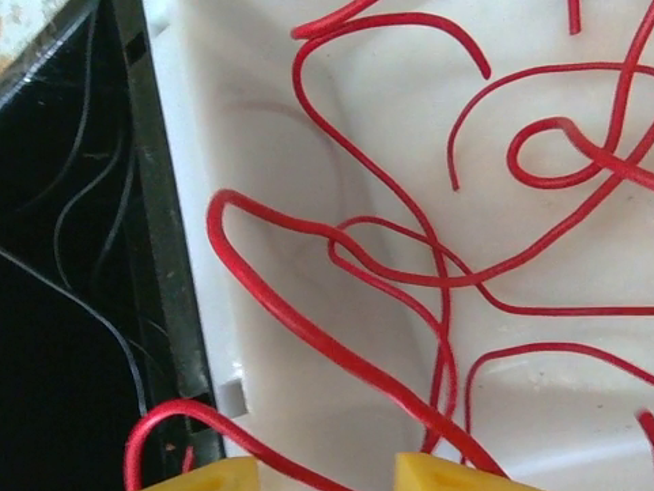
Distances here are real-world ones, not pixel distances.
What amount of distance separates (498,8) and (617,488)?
14.0 centimetres

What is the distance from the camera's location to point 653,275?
13.1 centimetres

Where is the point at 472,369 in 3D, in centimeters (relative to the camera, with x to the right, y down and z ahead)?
(4.2, 3.6, 15.2)

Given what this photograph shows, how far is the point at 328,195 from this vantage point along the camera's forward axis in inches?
6.14

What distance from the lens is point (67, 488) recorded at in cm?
18.4

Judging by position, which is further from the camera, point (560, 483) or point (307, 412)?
point (560, 483)

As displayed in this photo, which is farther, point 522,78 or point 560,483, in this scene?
point 522,78

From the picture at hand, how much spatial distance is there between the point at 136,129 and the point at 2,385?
11.7cm

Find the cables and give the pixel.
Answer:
(468, 278)

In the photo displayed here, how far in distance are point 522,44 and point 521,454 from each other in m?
0.118

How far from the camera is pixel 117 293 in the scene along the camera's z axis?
0.236m

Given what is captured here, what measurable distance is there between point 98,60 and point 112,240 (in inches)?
4.22

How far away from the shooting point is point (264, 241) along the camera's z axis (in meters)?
0.118

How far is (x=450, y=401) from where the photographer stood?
0.503ft

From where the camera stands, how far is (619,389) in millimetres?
131

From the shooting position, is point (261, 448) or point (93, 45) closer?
point (261, 448)

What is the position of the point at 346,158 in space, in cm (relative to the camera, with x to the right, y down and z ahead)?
(0.6, -2.8, 17.5)

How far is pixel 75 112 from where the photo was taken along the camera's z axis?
166 millimetres
